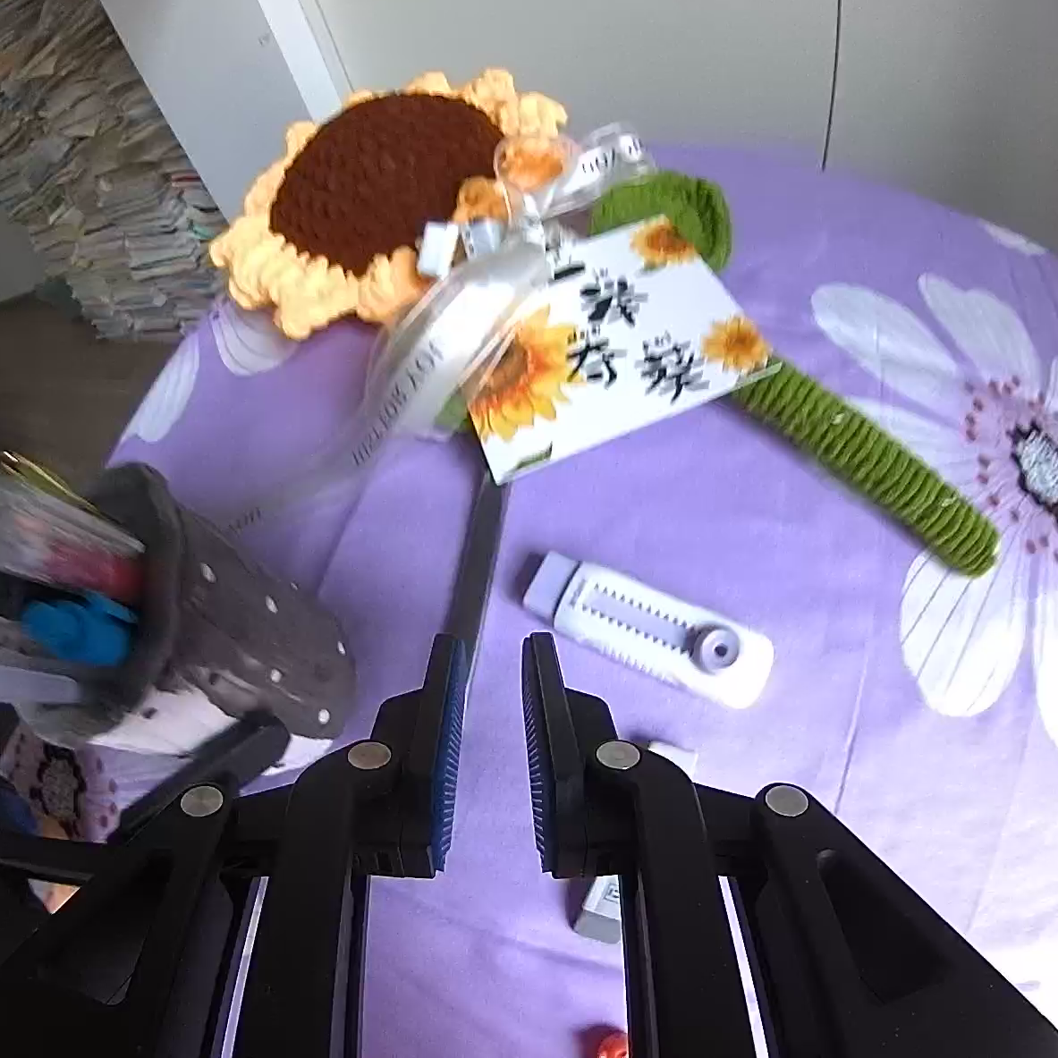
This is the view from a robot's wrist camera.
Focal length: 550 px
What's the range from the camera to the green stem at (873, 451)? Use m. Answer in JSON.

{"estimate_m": 0.159}

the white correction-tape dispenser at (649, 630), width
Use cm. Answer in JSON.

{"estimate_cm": 2.5}

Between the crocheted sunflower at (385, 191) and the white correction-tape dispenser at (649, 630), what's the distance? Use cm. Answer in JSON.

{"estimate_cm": 21.6}

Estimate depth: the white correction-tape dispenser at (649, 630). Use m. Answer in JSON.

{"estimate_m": 0.159}

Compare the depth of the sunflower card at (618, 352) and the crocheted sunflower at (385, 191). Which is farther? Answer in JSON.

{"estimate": "crocheted sunflower"}

